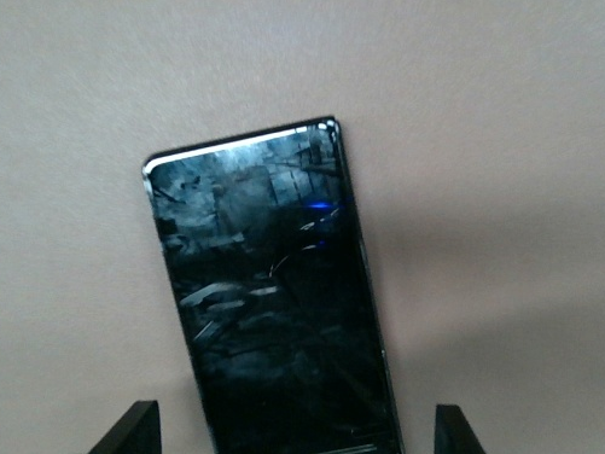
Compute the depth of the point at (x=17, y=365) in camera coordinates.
about 7.3 inches
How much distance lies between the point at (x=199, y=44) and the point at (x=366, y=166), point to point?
about 2.9 inches
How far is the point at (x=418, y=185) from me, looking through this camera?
about 6.8 inches
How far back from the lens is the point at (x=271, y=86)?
about 6.7 inches
